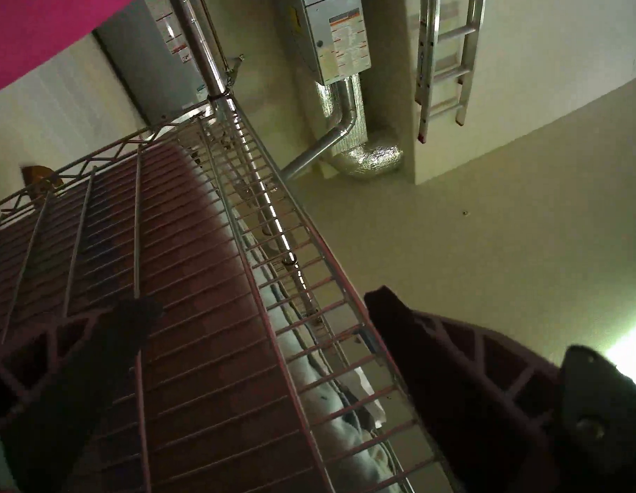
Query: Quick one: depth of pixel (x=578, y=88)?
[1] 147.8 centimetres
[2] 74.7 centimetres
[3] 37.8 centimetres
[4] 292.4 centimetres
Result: [4]
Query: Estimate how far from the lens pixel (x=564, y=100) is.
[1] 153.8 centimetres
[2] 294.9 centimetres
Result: [2]
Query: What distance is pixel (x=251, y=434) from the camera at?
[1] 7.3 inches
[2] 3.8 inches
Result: [1]
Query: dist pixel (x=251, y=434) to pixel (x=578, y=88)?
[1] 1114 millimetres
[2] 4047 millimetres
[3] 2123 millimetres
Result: [2]
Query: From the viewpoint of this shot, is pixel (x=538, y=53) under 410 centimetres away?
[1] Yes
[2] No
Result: [1]
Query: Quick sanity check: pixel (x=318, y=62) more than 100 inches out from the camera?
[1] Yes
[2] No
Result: [2]
